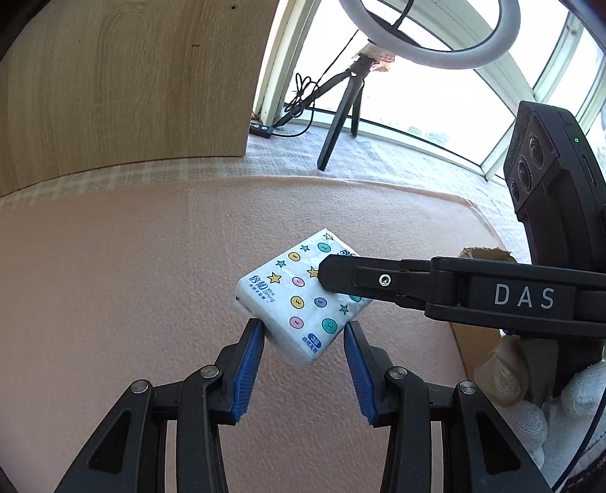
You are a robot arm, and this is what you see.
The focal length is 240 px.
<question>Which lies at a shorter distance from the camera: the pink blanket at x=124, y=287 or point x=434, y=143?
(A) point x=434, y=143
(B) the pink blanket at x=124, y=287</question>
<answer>B</answer>
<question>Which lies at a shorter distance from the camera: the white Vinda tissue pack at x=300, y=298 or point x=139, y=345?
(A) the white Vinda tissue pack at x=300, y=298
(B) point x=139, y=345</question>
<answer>A</answer>
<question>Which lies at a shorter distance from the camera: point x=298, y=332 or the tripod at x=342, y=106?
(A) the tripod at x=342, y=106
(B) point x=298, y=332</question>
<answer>B</answer>
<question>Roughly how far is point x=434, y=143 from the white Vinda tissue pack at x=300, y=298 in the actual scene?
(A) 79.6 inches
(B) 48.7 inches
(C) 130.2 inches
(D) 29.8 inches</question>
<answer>D</answer>
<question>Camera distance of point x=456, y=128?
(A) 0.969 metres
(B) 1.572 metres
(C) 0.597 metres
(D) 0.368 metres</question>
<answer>C</answer>
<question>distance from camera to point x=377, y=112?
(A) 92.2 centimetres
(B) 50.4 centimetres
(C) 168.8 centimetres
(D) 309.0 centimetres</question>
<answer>B</answer>
